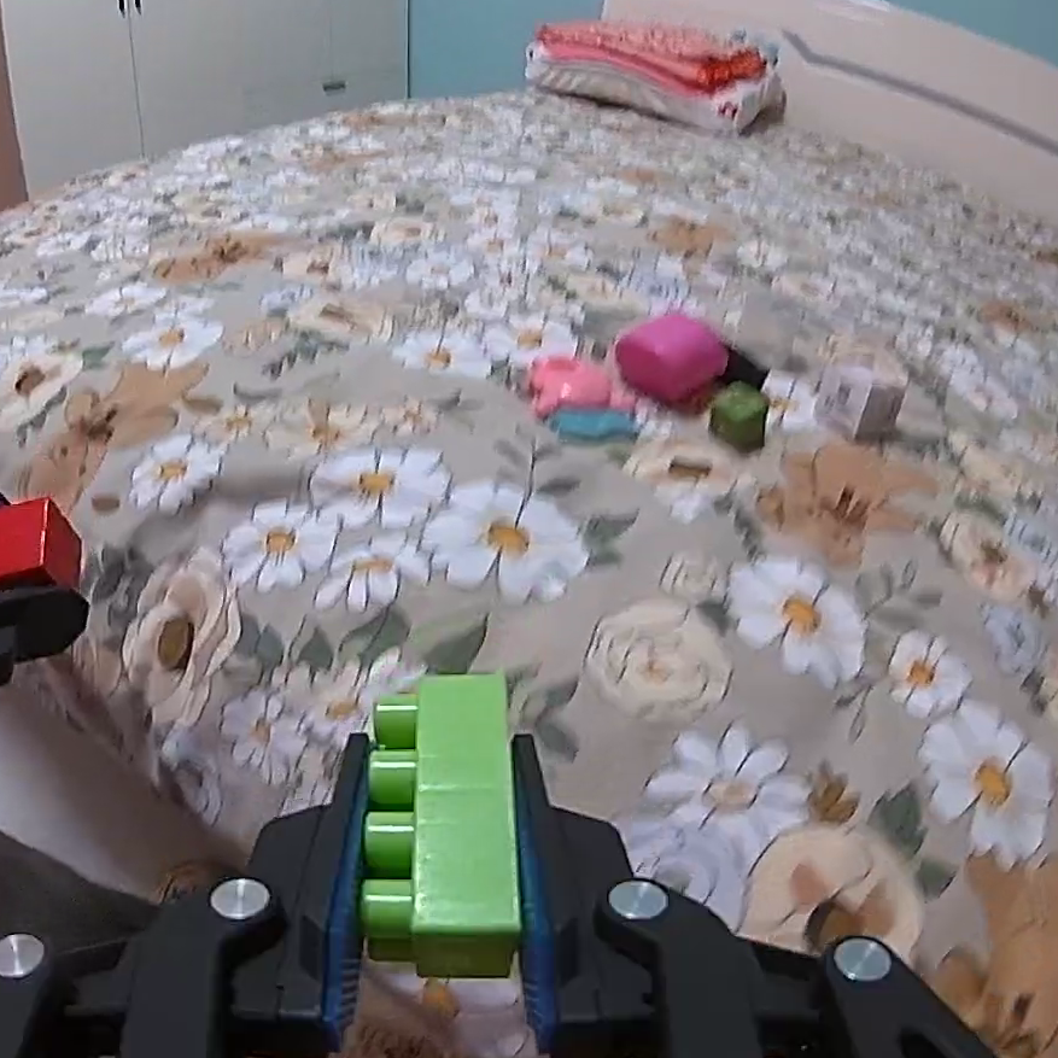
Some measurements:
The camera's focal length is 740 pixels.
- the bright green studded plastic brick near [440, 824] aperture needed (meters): 0.020
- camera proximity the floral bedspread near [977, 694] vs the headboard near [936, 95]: floral bedspread
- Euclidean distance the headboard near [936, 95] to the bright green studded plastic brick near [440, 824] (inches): 87.8
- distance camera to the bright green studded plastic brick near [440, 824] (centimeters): 9.6
